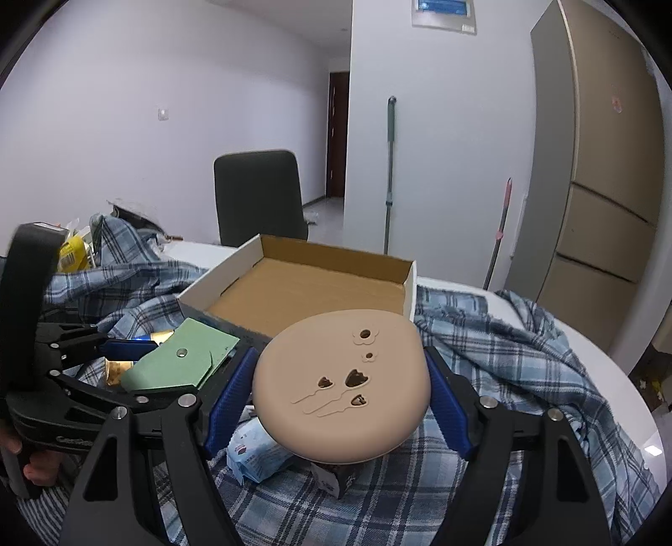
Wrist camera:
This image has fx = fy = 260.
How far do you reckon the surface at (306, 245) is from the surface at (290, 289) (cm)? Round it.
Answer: 7 cm
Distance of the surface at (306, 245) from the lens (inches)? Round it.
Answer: 15 in
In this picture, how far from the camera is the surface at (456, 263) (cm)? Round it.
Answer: 127 cm
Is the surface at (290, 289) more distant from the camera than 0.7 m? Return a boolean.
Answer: False
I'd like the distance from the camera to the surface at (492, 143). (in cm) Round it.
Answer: 92 cm
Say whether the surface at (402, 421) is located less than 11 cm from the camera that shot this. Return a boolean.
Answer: True
